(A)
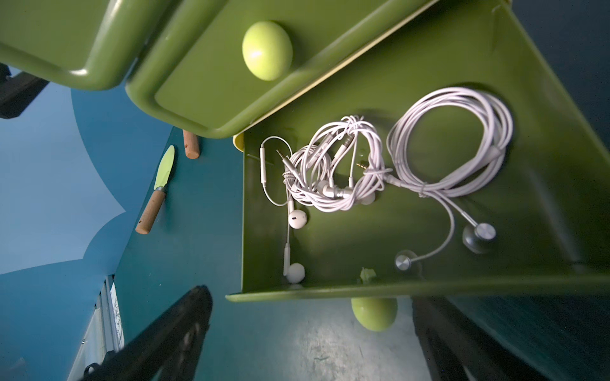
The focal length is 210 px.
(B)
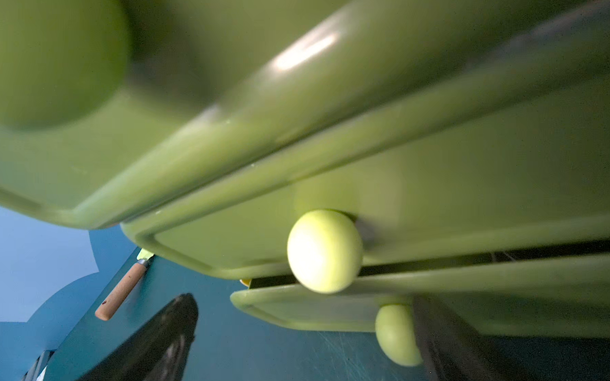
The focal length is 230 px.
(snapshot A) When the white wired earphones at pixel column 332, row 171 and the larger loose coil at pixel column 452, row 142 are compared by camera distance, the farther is the white wired earphones.
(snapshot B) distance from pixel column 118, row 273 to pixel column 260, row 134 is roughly 0.619 metres
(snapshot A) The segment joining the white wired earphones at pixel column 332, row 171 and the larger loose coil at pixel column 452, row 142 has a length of 0.084 metres.
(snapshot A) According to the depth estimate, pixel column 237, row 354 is 0.216 metres from the camera.
